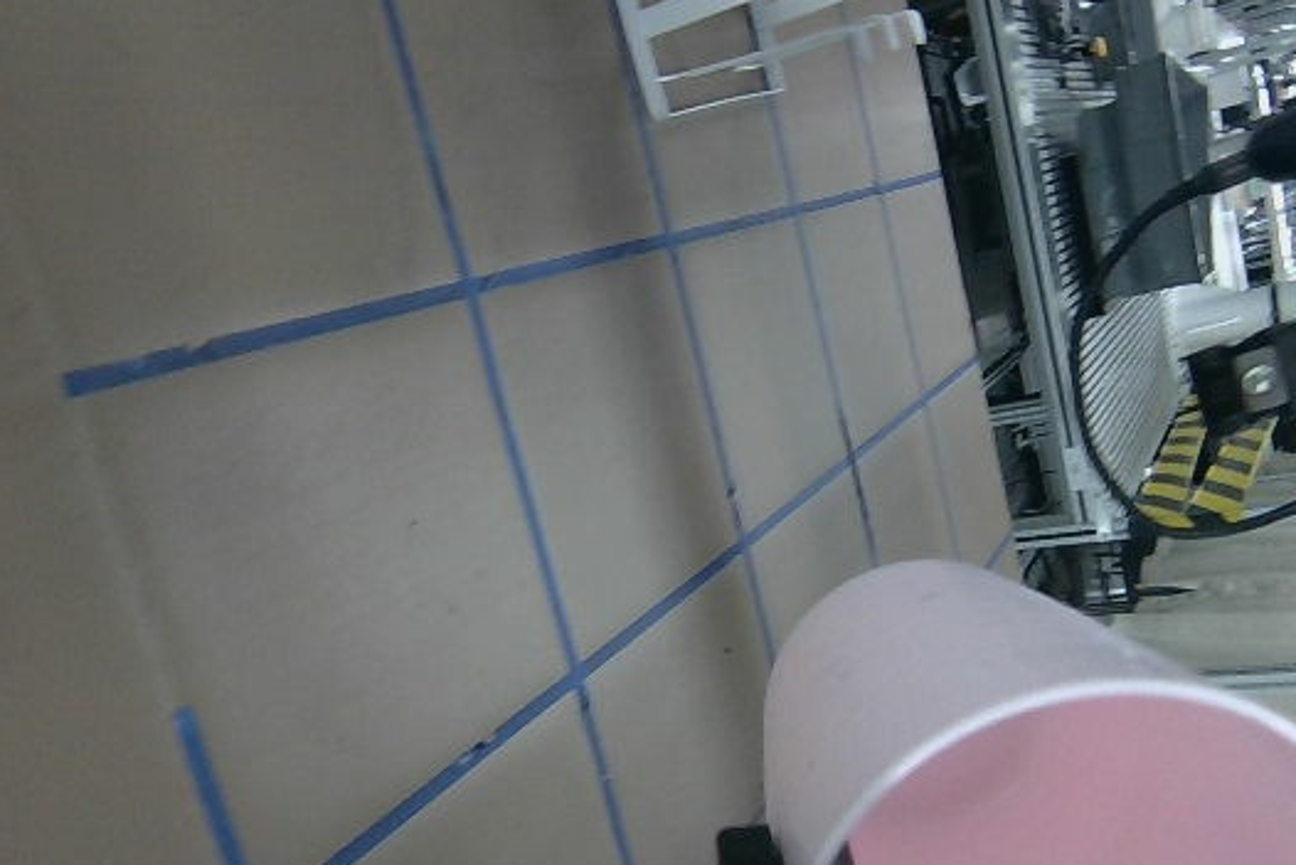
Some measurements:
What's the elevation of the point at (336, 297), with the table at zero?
Its height is 0.0 in.
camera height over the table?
The camera is at 18.1 in.
